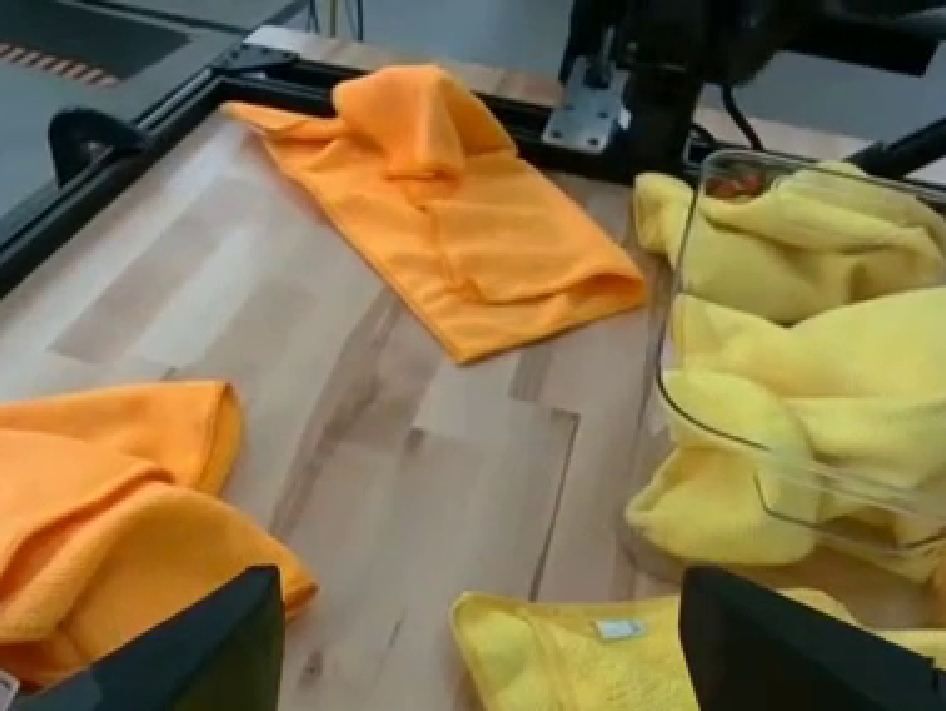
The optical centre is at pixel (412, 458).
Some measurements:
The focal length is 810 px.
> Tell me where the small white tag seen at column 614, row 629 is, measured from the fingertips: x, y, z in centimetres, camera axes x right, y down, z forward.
7.8, 5.6, 24.2
